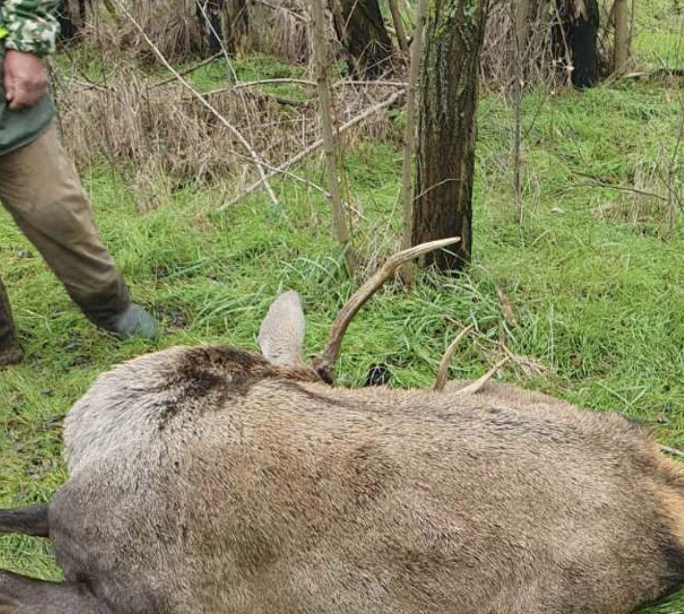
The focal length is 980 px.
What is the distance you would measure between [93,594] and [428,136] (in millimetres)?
3095

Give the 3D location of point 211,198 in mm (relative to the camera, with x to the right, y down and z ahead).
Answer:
(-933, -778, 7023)

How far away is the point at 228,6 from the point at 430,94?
474 cm

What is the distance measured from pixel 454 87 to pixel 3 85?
2294 millimetres

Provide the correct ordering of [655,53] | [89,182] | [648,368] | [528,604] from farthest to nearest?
[655,53], [89,182], [648,368], [528,604]

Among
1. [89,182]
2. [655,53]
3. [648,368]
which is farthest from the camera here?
[655,53]

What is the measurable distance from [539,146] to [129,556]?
5670 mm

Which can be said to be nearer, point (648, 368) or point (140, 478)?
point (140, 478)

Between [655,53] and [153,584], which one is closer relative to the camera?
[153,584]

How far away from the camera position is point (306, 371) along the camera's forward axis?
12.9 feet

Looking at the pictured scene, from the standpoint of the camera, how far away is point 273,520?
11.1ft

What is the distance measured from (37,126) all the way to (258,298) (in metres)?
1.63

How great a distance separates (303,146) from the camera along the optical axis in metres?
7.40

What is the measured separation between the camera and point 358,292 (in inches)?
159

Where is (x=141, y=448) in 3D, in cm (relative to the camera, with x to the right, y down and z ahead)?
(-72, 51, 350)

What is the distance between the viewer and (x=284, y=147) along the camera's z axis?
24.8ft

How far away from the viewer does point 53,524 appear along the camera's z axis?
11.9 ft

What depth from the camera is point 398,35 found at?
326 inches

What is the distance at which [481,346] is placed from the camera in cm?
530

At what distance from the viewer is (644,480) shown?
3520mm

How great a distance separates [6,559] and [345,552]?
151 centimetres

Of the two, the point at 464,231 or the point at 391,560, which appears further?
the point at 464,231

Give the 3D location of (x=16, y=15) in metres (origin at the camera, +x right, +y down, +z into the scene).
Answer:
(-1.52, -1.36, 4.59)
